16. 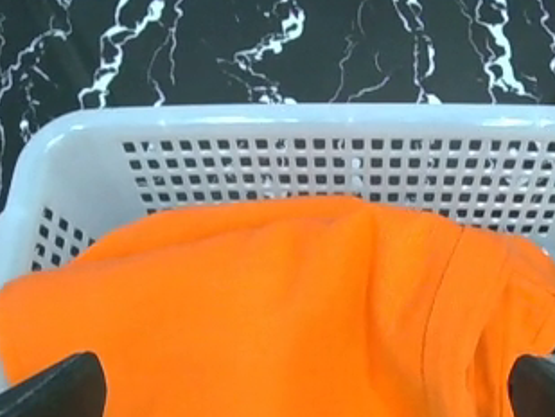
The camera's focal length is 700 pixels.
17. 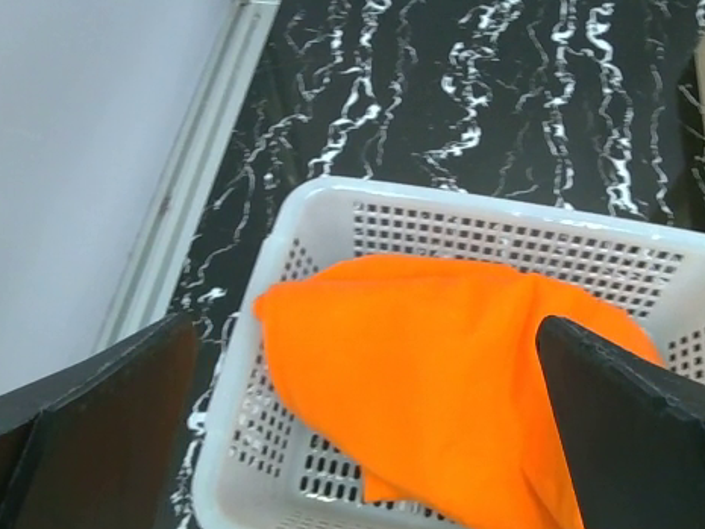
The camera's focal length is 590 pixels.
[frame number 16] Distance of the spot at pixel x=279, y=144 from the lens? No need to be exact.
377 millimeters.
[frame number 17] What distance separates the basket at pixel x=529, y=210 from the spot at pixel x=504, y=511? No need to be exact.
207 millimeters.
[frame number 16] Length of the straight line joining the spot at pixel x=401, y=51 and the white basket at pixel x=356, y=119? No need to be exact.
173 millimeters.
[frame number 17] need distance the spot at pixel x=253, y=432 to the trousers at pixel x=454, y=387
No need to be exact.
141 millimeters.
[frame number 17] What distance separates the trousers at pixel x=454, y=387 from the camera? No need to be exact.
368 millimeters.
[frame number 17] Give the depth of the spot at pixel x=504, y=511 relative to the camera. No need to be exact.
374 millimeters.
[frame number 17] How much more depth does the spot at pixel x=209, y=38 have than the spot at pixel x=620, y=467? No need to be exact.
608 millimeters.
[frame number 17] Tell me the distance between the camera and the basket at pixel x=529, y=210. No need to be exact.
426 millimeters.
